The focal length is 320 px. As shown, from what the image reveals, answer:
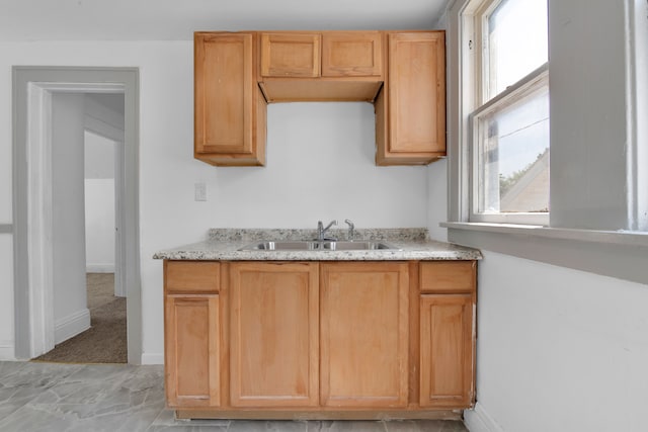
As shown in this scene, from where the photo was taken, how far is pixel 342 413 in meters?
1.67

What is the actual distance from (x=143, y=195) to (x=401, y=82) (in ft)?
6.14

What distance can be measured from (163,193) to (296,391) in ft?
5.18

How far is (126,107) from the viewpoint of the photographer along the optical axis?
2.27 metres

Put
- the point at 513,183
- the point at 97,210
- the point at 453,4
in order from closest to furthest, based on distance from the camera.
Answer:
the point at 513,183 < the point at 453,4 < the point at 97,210

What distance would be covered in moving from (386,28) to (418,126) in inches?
29.4

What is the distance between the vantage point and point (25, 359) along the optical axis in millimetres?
2301

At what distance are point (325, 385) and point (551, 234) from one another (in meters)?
1.20

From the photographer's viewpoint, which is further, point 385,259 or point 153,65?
point 153,65

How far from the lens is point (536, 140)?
1.26m

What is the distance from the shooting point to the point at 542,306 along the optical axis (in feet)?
3.83

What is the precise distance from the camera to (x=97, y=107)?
3.29 m

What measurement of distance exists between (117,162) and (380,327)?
154 inches

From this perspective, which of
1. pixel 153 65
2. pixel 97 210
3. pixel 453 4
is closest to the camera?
pixel 453 4

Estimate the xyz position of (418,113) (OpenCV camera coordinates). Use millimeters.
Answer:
(554, -598, 1895)

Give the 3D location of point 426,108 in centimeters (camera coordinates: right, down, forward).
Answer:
(60, -63, 189)

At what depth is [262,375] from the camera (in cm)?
159

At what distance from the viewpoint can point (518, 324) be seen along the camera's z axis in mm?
1306

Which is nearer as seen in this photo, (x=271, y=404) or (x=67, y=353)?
(x=271, y=404)

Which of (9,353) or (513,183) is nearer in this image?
(513,183)

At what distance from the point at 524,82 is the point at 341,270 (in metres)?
1.10

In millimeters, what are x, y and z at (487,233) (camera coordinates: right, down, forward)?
(751, 79, 1486)

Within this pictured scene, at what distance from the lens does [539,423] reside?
1189 mm
